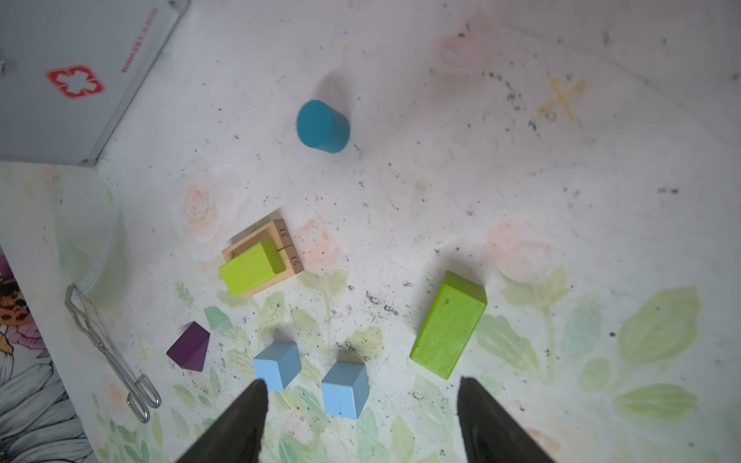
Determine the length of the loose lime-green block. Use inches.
2.6 in
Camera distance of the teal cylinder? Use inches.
7.1 in
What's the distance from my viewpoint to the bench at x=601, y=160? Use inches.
6.0 in
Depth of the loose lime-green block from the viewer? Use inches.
6.8 in
